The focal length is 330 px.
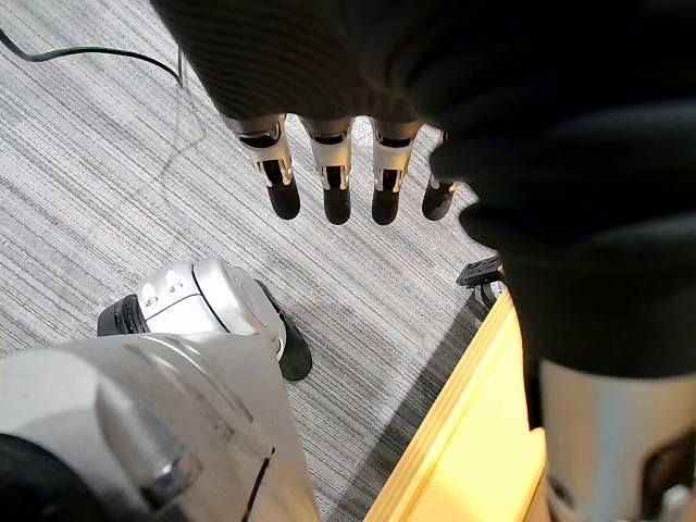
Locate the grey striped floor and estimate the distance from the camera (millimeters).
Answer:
(121,153), 518 millimeters

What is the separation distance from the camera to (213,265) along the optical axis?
0.218m

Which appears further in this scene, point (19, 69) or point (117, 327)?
point (19, 69)

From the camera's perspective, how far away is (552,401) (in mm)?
69

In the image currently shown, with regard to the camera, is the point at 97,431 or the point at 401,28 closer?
the point at 401,28

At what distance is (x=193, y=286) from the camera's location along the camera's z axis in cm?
20.8

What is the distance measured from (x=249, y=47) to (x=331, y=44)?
0.057 feet

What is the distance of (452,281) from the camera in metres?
0.664

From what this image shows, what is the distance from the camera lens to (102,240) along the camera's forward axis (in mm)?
501

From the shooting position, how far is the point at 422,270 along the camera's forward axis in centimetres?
64.8

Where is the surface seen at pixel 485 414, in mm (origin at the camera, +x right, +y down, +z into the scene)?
(163, 181, 415)

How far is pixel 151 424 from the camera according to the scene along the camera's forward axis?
3.21 inches

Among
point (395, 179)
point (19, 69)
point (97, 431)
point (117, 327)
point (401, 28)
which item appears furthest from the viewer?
point (19, 69)

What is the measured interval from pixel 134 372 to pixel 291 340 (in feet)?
1.510

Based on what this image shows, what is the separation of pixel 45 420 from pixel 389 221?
0.521ft

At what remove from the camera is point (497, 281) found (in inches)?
22.99

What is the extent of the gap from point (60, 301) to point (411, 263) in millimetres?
575

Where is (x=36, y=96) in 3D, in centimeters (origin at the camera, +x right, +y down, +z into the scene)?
(-49.3, -27.1, 48.6)
